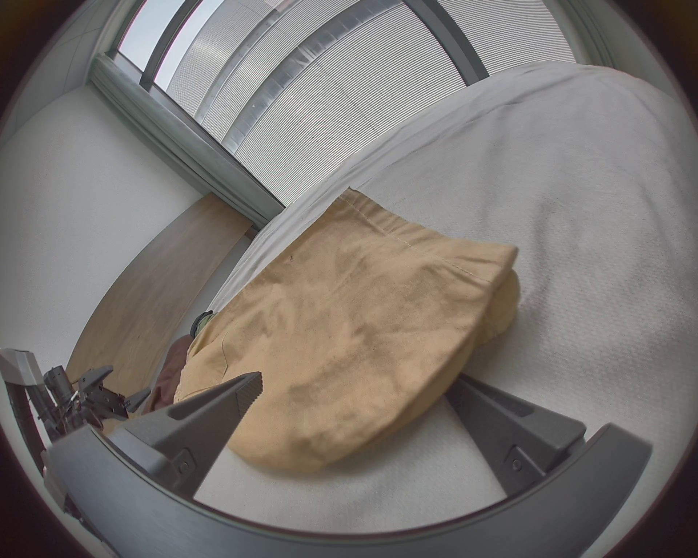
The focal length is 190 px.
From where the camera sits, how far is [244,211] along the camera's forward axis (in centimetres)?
116.5

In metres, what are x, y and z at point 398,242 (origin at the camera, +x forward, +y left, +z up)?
(0.129, -0.035, 0.026)

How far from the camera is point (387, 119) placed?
798 millimetres

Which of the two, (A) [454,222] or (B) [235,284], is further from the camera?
(B) [235,284]

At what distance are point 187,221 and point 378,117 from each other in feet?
4.056

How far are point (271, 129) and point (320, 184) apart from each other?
533 mm

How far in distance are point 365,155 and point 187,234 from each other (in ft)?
3.457

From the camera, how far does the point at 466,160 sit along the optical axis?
0.163 meters

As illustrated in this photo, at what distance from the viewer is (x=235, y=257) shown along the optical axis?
3.567ft

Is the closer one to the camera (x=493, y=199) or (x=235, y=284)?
(x=493, y=199)

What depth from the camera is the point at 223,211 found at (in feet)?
3.606

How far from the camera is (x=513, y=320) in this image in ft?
0.213

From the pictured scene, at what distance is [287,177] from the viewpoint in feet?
3.567

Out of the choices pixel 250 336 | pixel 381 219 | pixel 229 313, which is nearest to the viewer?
pixel 381 219

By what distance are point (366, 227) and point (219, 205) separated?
1.357 metres

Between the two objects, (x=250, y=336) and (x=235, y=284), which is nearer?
(x=250, y=336)

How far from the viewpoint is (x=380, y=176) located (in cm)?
29.9

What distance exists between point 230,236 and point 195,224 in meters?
0.240

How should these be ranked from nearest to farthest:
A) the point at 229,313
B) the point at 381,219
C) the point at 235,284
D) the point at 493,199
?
the point at 493,199 < the point at 381,219 < the point at 229,313 < the point at 235,284

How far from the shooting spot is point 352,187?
0.376 meters

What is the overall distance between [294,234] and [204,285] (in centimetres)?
79.6

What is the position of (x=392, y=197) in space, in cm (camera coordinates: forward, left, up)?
(21.8, -5.4, 10.1)

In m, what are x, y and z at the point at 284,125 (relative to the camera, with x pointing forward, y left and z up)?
(0.863, 0.367, 0.882)
